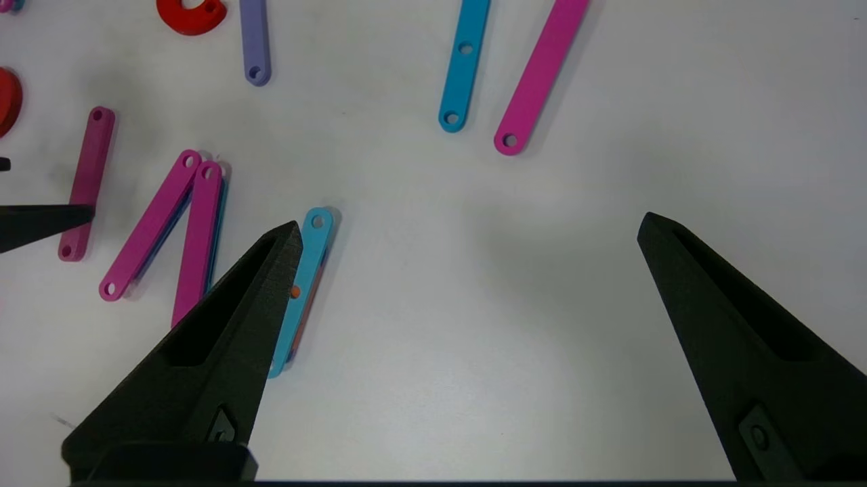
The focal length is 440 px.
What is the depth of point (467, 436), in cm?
27.1
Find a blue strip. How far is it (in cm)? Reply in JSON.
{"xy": [474, 26], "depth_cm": 30.0}
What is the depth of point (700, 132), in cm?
26.9
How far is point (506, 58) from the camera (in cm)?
30.0
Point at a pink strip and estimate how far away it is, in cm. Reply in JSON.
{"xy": [170, 195], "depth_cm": 32.7}
